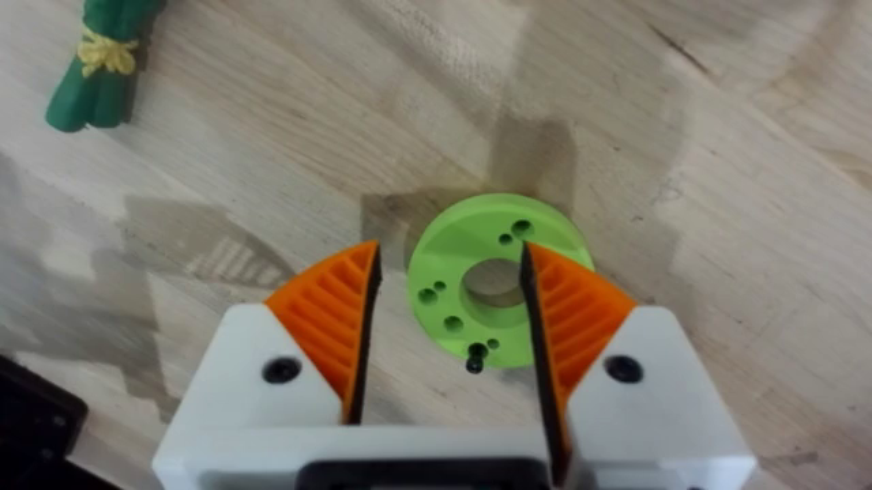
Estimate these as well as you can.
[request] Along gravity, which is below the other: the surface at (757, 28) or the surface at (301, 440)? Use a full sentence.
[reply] Of the surface at (757, 28) and the surface at (301, 440), the surface at (757, 28) is lower.
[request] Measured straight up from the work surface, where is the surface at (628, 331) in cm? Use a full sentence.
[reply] The surface at (628, 331) is 13.2 cm above the work surface.
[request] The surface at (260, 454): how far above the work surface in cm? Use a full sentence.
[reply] The surface at (260, 454) is 17.0 cm above the work surface.
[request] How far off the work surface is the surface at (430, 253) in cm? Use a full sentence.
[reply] Relative to the work surface, the height of the surface at (430, 253) is 1.8 cm.
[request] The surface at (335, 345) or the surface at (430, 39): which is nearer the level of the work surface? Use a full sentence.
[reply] The one that's lower is the surface at (430, 39).
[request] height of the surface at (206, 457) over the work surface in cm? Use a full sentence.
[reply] Relative to the work surface, the height of the surface at (206, 457) is 17.2 cm.
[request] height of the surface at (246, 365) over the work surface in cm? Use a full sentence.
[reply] Relative to the work surface, the height of the surface at (246, 365) is 15.3 cm.
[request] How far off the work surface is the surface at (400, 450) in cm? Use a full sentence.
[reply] The surface at (400, 450) is 16.8 cm above the work surface.
